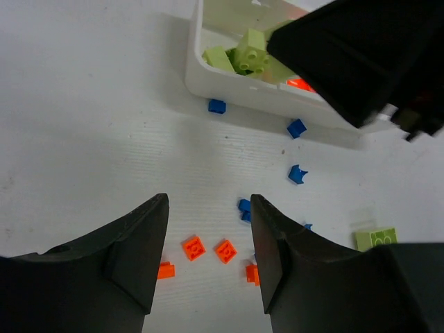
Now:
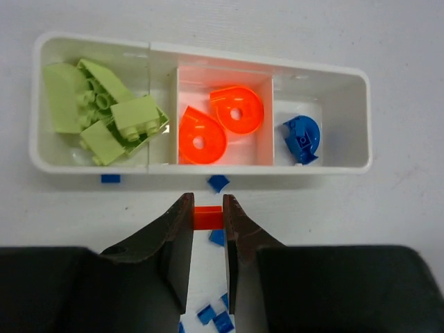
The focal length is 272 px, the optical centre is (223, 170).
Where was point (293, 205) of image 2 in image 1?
[348, 160]
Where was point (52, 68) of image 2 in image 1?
out of view
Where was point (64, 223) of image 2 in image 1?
[176, 140]
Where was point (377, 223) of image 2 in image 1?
[405, 187]
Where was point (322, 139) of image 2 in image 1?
hidden
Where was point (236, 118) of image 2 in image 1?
hidden
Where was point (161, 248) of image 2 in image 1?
on the gripper
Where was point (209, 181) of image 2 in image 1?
[288, 127]
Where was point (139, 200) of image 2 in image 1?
[236, 132]
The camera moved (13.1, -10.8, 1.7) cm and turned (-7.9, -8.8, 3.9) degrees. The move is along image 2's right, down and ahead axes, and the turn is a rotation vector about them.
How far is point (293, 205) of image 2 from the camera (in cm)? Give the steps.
In image 1: (348, 160)
Lens distortion: small
With the camera's turn undone = (348, 160) rotated by (7.9, 8.8, -3.9) degrees = (403, 108)
Shift in x = 403 - 293 = 110 px
Pixels from centre = 403 - 223 = 180 px
Depth = (focal length × move right - pixels from centre × move ahead) / shift = (272 × 13.1 - 180 × 1.7) / 110 = (3563.2 - 306) / 110 = 3257.2 / 110 = 29.6 cm
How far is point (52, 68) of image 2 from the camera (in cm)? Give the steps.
In image 1: out of view, so can't triangulate
Estimated depth ≈ 19.2 cm
